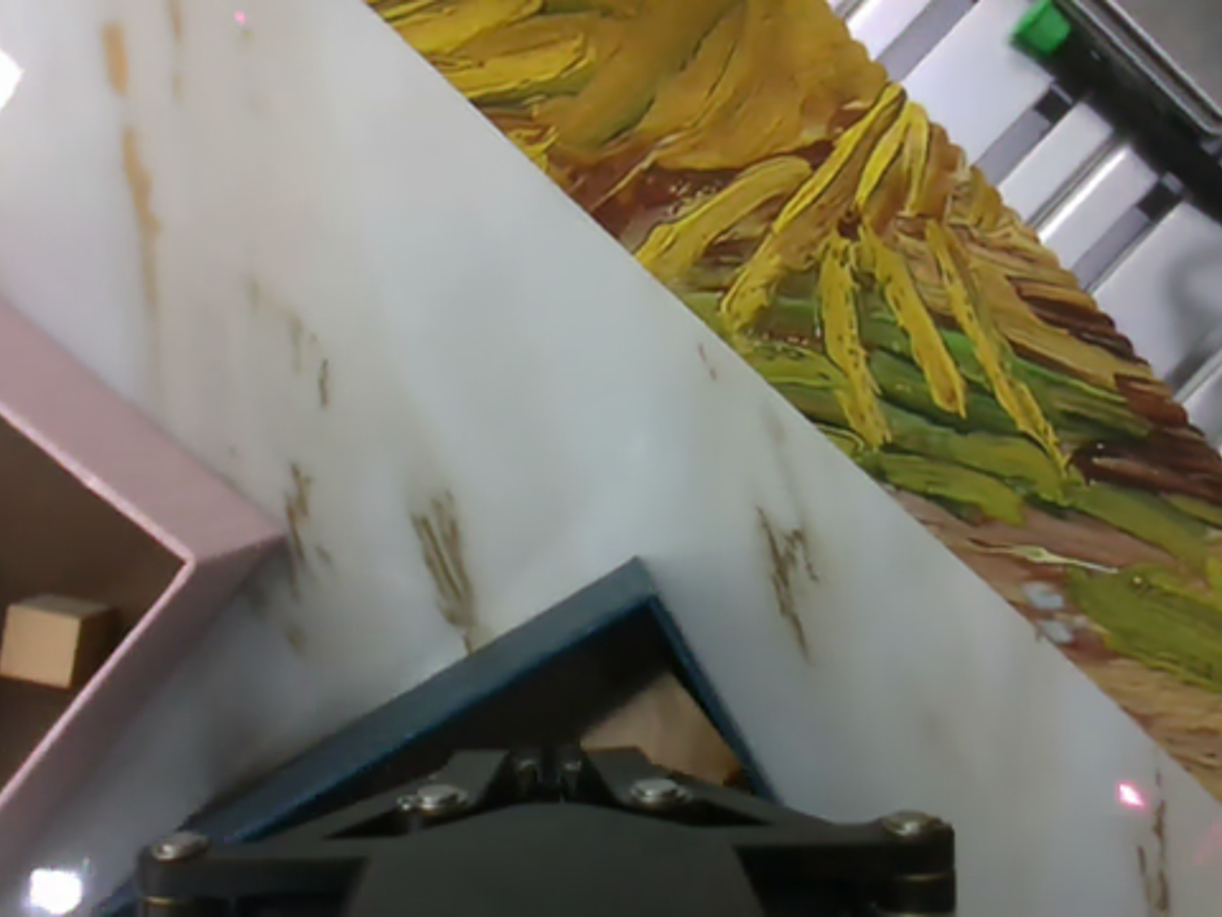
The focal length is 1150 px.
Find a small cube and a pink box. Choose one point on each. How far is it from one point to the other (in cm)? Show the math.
Small cube: at (62, 643), depth ≈ 30.3 cm
Pink box: at (75, 447), depth ≈ 26.2 cm
Difference in the image plane ≈ 5.6 cm
Depth difference = 30.3 − 26.2 = 4.1 cm
Distance = √(difference in the image plane² + depth difference²) = √(5.6² + 4.1²) = 6.9 cm
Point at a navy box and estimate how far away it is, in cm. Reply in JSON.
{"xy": [510, 668], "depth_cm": 26.5}
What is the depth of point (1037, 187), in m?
0.32
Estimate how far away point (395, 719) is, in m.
0.29
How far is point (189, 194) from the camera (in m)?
0.32
